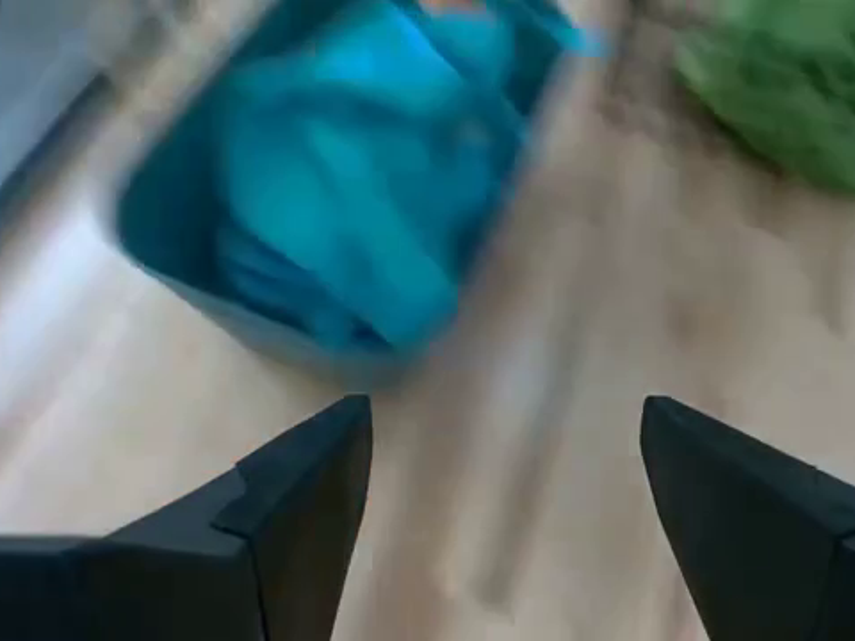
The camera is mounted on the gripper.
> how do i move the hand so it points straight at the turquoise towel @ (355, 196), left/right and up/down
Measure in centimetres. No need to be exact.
Left by 7 centimetres and up by 1 centimetre.
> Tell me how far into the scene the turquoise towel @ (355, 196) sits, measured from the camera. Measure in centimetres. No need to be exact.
31 centimetres.
